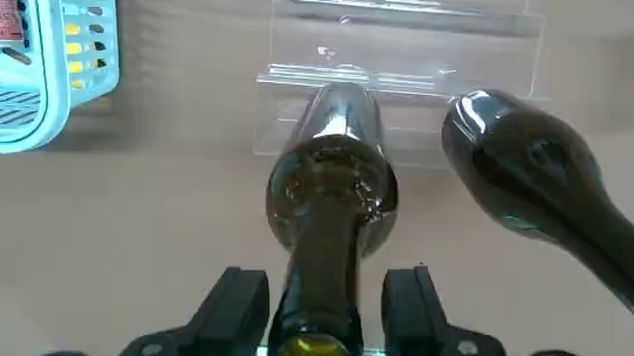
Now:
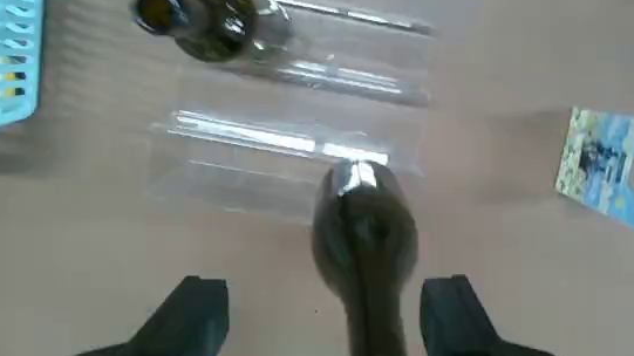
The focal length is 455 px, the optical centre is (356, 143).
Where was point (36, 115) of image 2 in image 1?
[120, 86]
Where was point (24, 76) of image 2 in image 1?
[103, 46]
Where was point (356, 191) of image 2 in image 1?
[514, 119]
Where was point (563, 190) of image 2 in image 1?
out of view
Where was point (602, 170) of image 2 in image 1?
out of view
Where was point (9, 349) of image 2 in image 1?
[123, 322]
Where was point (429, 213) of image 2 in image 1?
hidden
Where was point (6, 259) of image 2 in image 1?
[108, 236]
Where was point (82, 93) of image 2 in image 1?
[164, 58]
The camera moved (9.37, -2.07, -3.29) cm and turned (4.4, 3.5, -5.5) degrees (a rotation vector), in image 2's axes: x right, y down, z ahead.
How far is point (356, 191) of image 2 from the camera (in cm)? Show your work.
In image 1: (514, 119)
Lens distortion: small
Without the rotation = (514, 119) rotated by (-4.4, -3.5, 5.5) degrees = (483, 168)
Disparity in x = 483 - 356 = 127 px
Pixels from centre = 483 - 356 = 127 px
Depth = (focal length × move right - pixels from centre × move ahead) / disparity = (455 × 9.37 - 127 × (-3.29)) / 127 = (4263.35 - (-417.83)) / 127 = 4681.18 / 127 = 36.9 cm
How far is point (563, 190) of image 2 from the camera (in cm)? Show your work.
In image 1: out of view, so can't triangulate
Depth ≈ 62.2 cm
